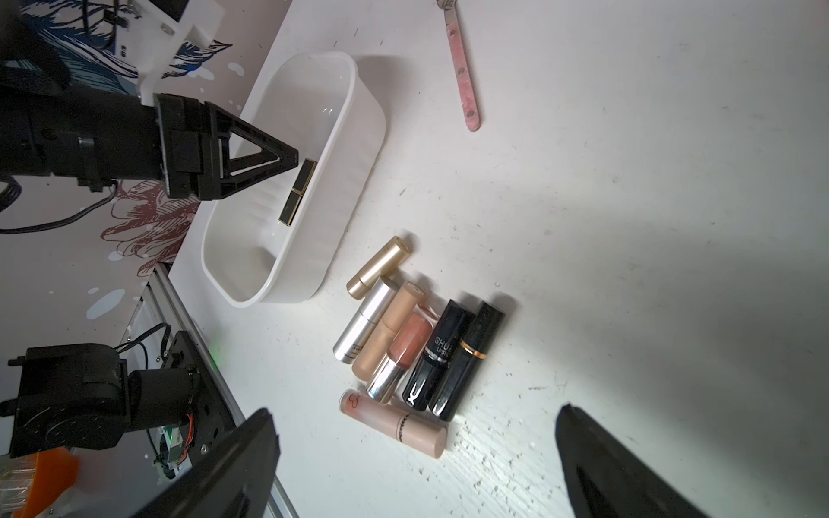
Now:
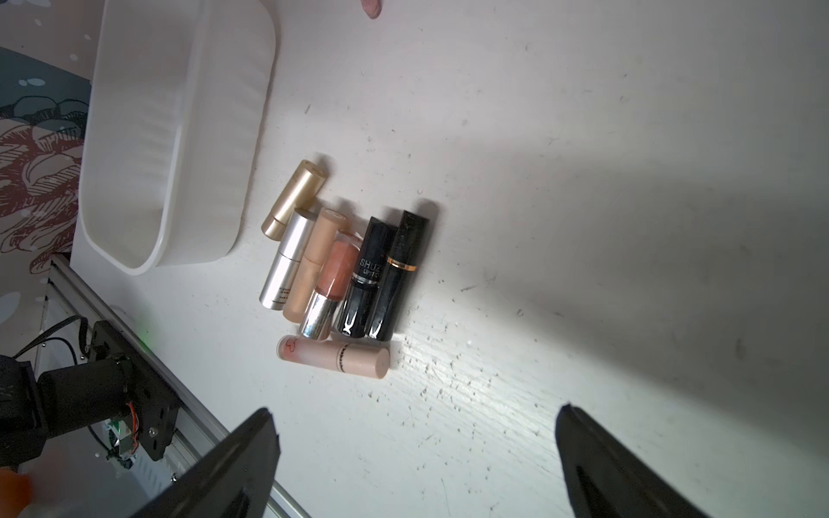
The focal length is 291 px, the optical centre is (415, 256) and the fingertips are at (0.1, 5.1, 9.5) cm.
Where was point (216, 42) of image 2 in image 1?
[345, 135]
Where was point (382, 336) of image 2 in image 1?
[445, 416]
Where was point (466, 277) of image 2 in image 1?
[536, 376]
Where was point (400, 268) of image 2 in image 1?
[472, 354]
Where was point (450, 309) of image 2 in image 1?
[516, 405]
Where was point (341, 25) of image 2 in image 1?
[443, 130]
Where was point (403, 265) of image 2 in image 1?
[474, 351]
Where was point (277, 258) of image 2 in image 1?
[356, 316]
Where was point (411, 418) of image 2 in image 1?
[460, 508]
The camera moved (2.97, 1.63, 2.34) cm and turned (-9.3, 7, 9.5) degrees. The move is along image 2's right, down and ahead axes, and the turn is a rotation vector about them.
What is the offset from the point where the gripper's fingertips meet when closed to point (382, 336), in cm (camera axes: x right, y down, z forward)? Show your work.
Same point in image 1: (445, 416)
Lens distortion: small
Corrected for the turn = (445, 416) rotated by (9.3, -7, -9.5) degrees = (429, 354)
Shift in x = 429 − 382 = 47 px
Pixels from centre = 429 − 415 = 14 px
Depth = (focal length × move right − pixels from centre × move ahead) / shift = (291 × 2.97 − 14 × 2.34) / 47 = (864.27 − 32.76) / 47 = 831.51 / 47 = 17.7 cm
Right of the camera ≈ -2.0 cm
Down from the camera ≈ 4.5 cm
Offset = (right, down, depth) − fingertips = (-2.0, 4.5, 17.7) − (0.1, 5.1, 9.5) = (-2.1, -0.6, 8.2) cm
Would the fingertips close on that exact spot? no
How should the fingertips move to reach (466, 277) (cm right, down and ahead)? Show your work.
Same point in image 1: (536, 376)
Lens distortion: small
Corrected for the turn = (536, 376) rotated by (9.3, -7, -9.5) degrees = (504, 304)
Shift in x = 504 − 466 = 38 px
Pixels from centre = 504 − 415 = 89 px
Depth = (focal length × move right − pixels from centre × move ahead) / shift = (291 × 2.97 − 89 × 2.34) / 38 = (864.27 − 208.26) / 38 = 656.01 / 38 = 17.3 cm
Right of the camera ≈ 3.0 cm
Down from the camera ≈ 1.1 cm
Offset = (right, down, depth) − fingertips = (3.0, 1.1, 17.3) − (0.1, 5.1, 9.5) = (2.9, -4.0, 7.8) cm
Would the fingertips close on that exact spot? no
